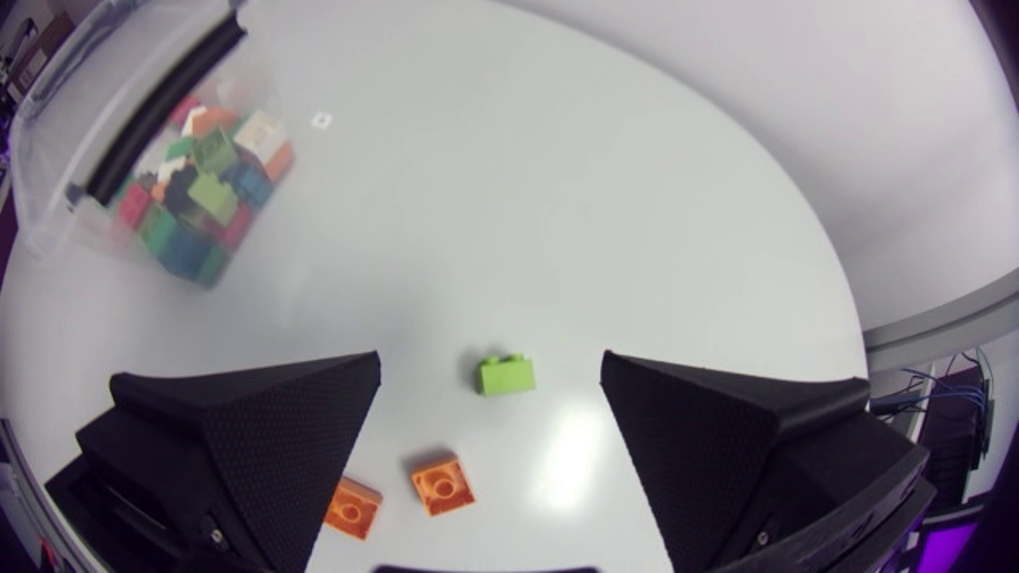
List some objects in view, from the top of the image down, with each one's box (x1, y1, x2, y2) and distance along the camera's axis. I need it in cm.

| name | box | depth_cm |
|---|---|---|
| orange toy brick | [191, 108, 239, 140] | 14.6 |
| lime green toy brick | [191, 127, 239, 175] | 16.4 |
| orange toy brick | [264, 142, 295, 183] | 24.5 |
| lime green toy brick | [188, 172, 239, 226] | 18.8 |
| lime green toy brick | [196, 245, 229, 286] | 21.1 |
| lime green toy brick | [478, 355, 537, 396] | 21.1 |
| orange toy brick | [412, 457, 474, 516] | 19.6 |
| orange toy brick | [325, 477, 382, 540] | 17.8 |

